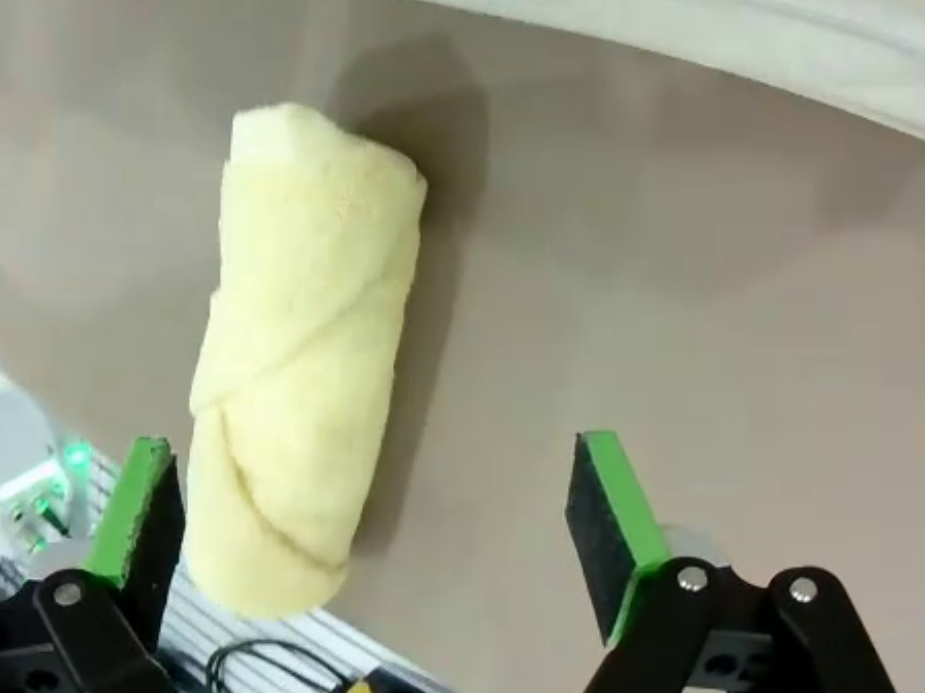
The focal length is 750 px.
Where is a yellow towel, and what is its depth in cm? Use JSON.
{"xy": [318, 201], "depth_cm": 25.3}
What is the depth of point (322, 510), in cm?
30.0
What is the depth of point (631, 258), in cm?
26.4
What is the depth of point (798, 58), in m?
0.155
